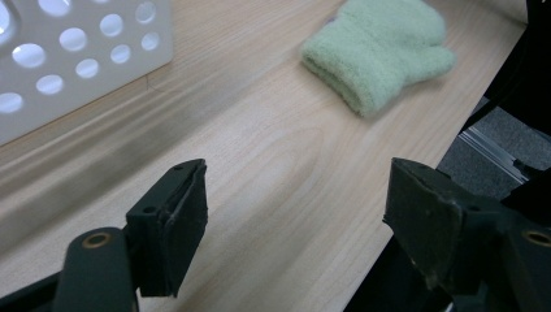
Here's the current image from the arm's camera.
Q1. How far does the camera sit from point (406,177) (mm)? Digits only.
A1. 84

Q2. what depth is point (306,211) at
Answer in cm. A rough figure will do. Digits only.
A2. 13

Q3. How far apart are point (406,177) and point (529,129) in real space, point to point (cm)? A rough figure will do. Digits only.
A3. 145

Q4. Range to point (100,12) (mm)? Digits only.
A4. 102

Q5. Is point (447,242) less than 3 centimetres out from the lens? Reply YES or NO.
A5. NO

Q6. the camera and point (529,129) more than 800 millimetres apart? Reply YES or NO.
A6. YES

